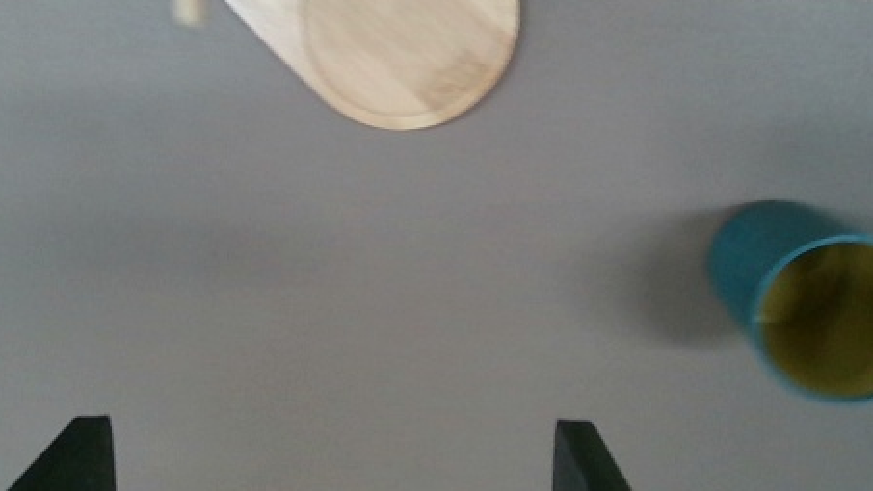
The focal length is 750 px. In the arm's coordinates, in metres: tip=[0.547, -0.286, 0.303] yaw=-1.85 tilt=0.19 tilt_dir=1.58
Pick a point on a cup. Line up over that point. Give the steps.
Cup: pixel (833, 301)
Going straight down, the gripper lands at: (451, 209)
Error right in the picture ~ 0.215 m
Error up in the picture ~ -0.047 m
Picture right, in the arm's axes = (cos(yaw), sin(yaw)) = (cos(-1.85), sin(-1.85)) = (-0.276, -0.961)
Picture up, in the arm's axes = (-sin(yaw), cos(yaw)) = (0.961, -0.276)
Move = error right * picture right + error up * picture up = 0.215 * (-0.276, -0.961) + (-0.047) * (0.961, -0.276) = (-0.105, -0.194) m
New position = tip + move = (0.547, -0.286) + (-0.105, -0.194) = (0.442, -0.480) m
Length of the move = sqrt((-0.105)**2 + (-0.194)**2) = 0.221 m
Lined up before moving (within 0.02 m)? 0.221 >= 0.02, so no
